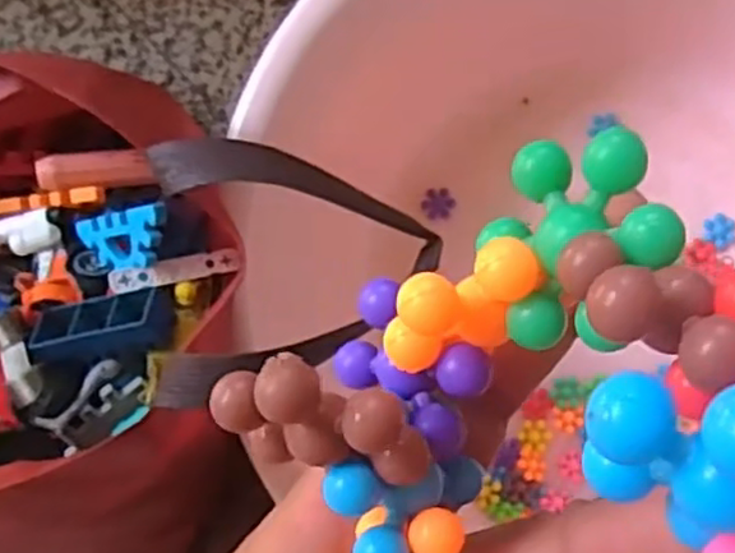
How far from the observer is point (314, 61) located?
540 millimetres

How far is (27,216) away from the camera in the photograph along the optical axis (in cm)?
48.8

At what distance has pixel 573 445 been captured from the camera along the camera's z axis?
62.2 cm

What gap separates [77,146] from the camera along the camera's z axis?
0.564m

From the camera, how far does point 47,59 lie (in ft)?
1.493

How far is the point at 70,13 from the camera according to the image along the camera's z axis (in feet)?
2.482

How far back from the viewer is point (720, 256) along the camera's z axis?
2.051 feet

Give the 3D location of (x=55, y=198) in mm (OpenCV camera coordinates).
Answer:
(-162, -38, 490)

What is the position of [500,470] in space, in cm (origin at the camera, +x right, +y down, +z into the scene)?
(10.4, 15.0, 62.2)

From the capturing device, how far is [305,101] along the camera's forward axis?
0.544 m

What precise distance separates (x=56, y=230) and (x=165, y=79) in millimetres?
286

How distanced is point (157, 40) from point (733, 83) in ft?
1.507

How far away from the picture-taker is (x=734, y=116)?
62.9 centimetres

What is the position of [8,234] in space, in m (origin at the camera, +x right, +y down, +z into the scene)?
(-0.187, -0.019, 0.491)
